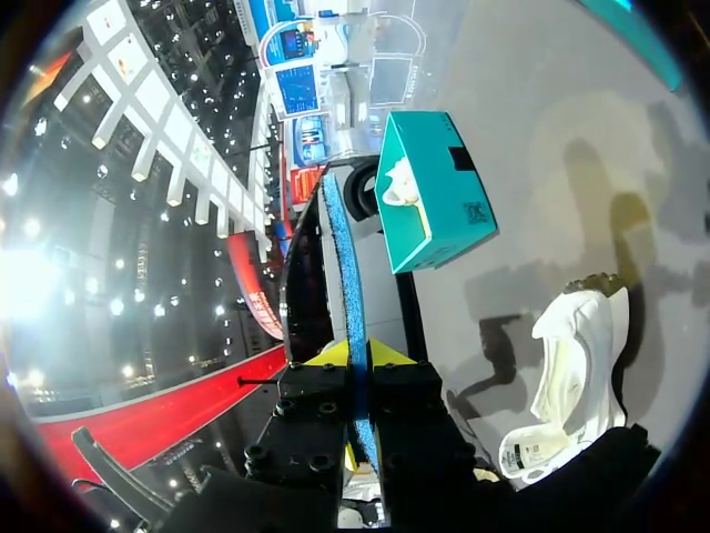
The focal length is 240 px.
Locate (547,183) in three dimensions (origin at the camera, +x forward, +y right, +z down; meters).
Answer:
(0.234, 0.261, -0.100)

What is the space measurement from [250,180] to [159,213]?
3708mm

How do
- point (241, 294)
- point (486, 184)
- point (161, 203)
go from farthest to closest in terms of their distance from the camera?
point (241, 294) > point (161, 203) > point (486, 184)

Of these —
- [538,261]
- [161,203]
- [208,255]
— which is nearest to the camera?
[538,261]

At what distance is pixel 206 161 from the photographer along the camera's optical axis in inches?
236.36

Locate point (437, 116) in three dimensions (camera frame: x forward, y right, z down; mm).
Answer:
(438, 179, -313)

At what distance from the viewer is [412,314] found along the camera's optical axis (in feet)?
8.566

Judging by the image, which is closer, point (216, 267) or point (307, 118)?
point (216, 267)

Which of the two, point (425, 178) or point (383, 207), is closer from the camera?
point (425, 178)

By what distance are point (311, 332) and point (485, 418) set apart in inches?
92.62

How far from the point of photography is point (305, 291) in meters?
2.654

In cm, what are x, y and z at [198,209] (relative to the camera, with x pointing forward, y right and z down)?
(571.6, -472.5, -139.0)

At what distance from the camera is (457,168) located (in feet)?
1.318

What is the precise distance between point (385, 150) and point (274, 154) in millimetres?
8611

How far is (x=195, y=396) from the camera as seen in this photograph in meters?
3.817

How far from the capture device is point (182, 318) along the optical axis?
4.580 m

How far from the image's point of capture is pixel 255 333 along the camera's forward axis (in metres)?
6.862

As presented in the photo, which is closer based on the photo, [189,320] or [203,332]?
[189,320]

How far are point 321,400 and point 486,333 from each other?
50.0 cm

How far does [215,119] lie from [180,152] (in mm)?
2446

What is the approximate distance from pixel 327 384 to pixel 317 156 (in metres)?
8.037

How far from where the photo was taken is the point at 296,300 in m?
2.632

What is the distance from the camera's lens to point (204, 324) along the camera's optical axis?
5.242 metres
